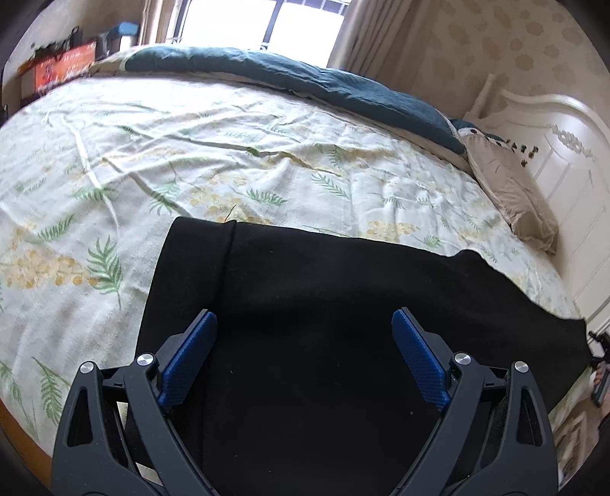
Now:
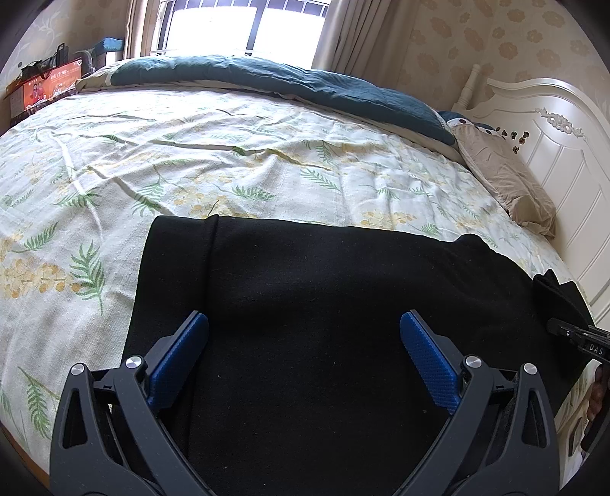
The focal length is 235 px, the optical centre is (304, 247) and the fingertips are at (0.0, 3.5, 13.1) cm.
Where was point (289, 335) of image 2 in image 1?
[298, 336]
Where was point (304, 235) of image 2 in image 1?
[314, 244]
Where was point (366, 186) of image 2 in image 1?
[374, 194]
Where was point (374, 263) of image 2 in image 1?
[377, 275]
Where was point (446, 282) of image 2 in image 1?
[442, 295]
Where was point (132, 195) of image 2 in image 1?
[149, 192]
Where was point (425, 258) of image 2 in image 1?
[424, 272]
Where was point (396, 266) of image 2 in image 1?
[397, 278]
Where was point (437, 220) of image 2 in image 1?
[439, 232]
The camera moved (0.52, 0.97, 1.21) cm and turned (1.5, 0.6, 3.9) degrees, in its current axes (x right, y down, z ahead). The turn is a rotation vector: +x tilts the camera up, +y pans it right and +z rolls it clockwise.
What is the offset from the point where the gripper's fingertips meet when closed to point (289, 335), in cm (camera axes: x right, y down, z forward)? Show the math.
In image 1: (298, 336)
Lens distortion: small
With the camera's turn undone = (298, 336) rotated by (-1.5, -0.6, -3.9) degrees = (302, 343)
Disparity in x = 302 - 289 = 13 px
Pixels from centre = 302 - 304 = -2 px
Depth = (focal length × move right - pixels from centre × move ahead) / disparity = (235 × 0.52 - (-2) × 1.21) / 13 = (122.2 - (-2.42)) / 13 = 124.62 / 13 = 9.6 cm
Right of the camera ≈ -0.6 cm
Down from the camera ≈ 3.8 cm
Offset = (right, down, depth) - fingertips = (-0.6, 3.8, 9.6) - (0.0, 3.5, 13.1) = (-0.6, 0.3, -3.5) cm
Is that point where the fingertips would close? maybe
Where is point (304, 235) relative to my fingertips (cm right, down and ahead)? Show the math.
In image 1: (314, 244)
Lens distortion: small
With the camera's turn undone = (314, 244) rotated by (-1.5, -0.6, -3.9) degrees = (312, 250)
Disparity in y = 250 - 235 = 15 px
Pixels from centre = 250 - 247 = 3 px
Depth = (focal length × move down - pixels from centre × move ahead) / disparity = (235 × 0.97 - 3 × 1.21) / 15 = (227.95 - 3.63) / 15 = 224.32 / 15 = 15.0 cm
Right of the camera = (x - centre x) × depth / focal length = (304 - 304) × 15.0 / 235 = 0.0 cm
Down from the camera = (y - centre y) × depth / focal length = (235 - 247) × 15.0 / 235 = -0.8 cm
Offset = (right, down, depth) - fingertips = (0.0, -0.8, 15.0) - (0.0, 3.5, 13.1) = (0.0, -4.3, 1.9) cm
Is that point where the fingertips would close? no
